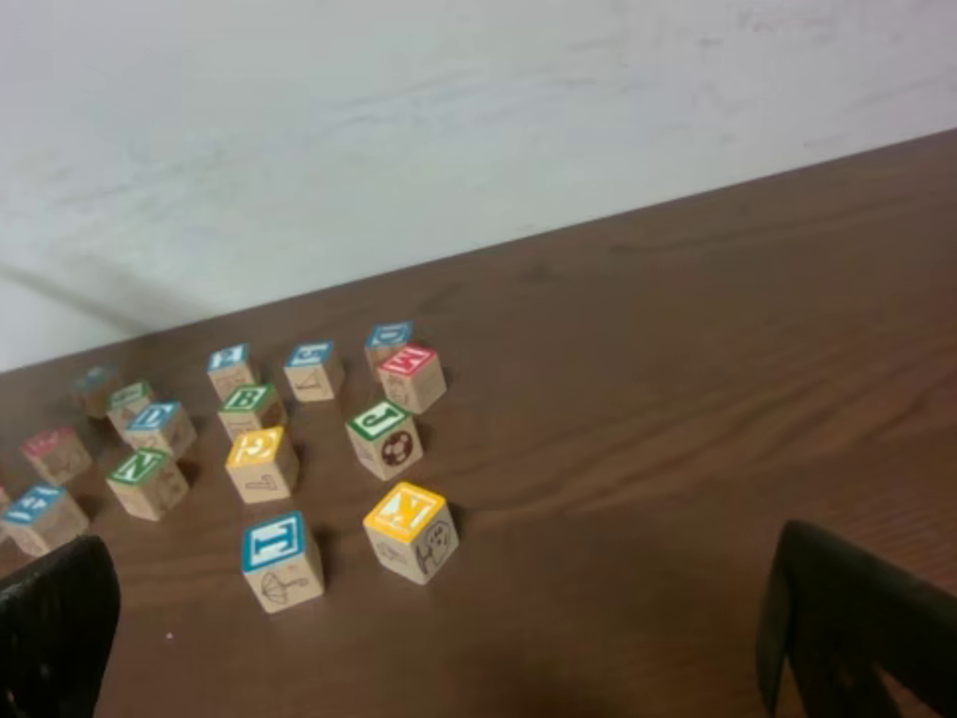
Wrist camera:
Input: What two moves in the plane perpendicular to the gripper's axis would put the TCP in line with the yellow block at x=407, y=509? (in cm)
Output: 1.2 left, 11.9 down
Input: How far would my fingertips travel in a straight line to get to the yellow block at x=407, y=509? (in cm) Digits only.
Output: 21.0
